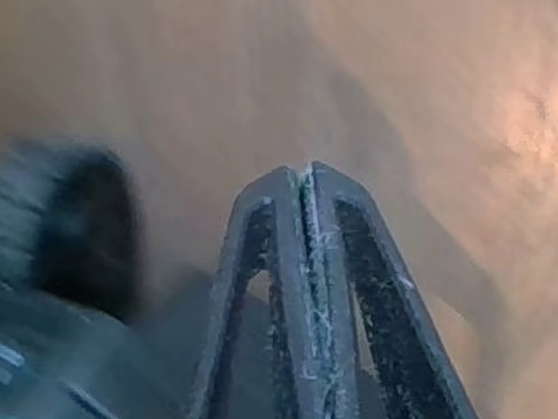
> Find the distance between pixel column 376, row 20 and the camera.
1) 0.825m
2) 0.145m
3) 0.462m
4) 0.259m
3) 0.462m
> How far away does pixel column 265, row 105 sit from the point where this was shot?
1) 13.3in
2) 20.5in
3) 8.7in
2) 20.5in
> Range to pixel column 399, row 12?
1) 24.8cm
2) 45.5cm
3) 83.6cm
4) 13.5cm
2) 45.5cm
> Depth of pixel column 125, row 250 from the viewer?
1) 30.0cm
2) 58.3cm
2) 58.3cm
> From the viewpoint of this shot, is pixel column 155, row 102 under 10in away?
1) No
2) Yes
1) No
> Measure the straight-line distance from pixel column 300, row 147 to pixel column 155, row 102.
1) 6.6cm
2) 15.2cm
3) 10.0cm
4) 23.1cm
3) 10.0cm
